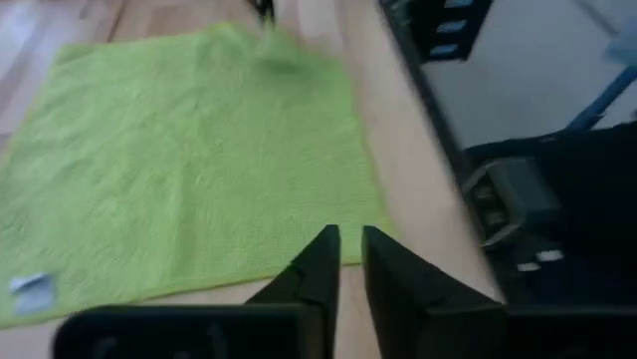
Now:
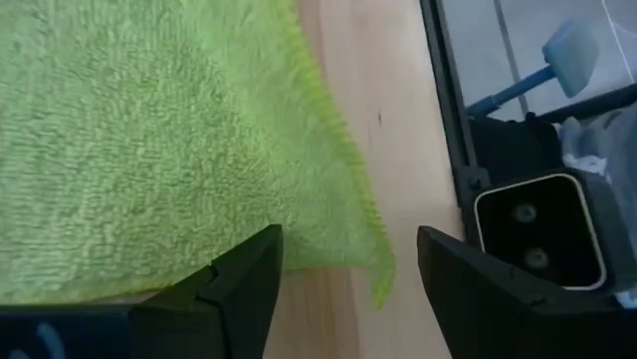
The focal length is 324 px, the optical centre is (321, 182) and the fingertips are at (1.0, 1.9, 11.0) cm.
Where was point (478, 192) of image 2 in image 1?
[466, 191]
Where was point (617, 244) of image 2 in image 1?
[530, 195]
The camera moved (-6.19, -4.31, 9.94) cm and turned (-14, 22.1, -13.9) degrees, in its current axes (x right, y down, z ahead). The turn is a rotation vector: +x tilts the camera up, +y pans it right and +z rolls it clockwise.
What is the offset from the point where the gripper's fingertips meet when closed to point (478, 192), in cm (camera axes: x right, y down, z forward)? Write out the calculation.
In image 1: (466, 191)
Lens distortion: small
Corrected for the turn = (466, 191) rotated by (14, -22.1, 13.9) degrees = (337, 131)
Shift in x = 337 - 478 = -141 px
Pixels from centre = 337 - 321 = 16 px
Depth = (focal length * move right - pixels from centre * move ahead) / shift = (324 * (-6.19) - 16 * 9.94) / (-141) = (-2005.56 - 159.04) / (-141) = -2164.6 / (-141) = 15.4 cm
Right of the camera = (x - centre x) * depth / focal length = (478 - 321) * 15.4 / 324 = 7.5 cm
Down from the camera = (y - centre y) * depth / focal length = (192 - 182) * 15.4 / 324 = 0.5 cm
From the fingertips = (right, down, depth) - fingertips = (7.5, 0.5, 15.4) - (1.0, 1.9, 11.0) = (6.5, -1.4, 4.4) cm
Between the fingers? no
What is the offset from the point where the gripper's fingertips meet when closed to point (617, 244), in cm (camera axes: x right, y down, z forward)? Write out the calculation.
In image 1: (530, 195)
Lens distortion: small
Corrected for the turn = (530, 195) rotated by (14, -22.1, 13.9) degrees = (385, 148)
Shift in x = 385 - 617 = -232 px
Pixels from centre = 385 - 321 = 64 px
Depth = (focal length * move right - pixels from centre * move ahead) / shift = (324 * (-6.19) - 64 * 9.94) / (-232) = (-2005.56 - 636.16) / (-232) = -2641.72 / (-232) = 11.4 cm
Right of the camera: about 10.6 cm
Down from the camera: about 2.2 cm
From the fingertips = (right, down, depth) - fingertips = (10.6, 2.2, 11.4) - (1.0, 1.9, 11.0) = (9.6, 0.3, 0.4) cm
Between the fingers? no
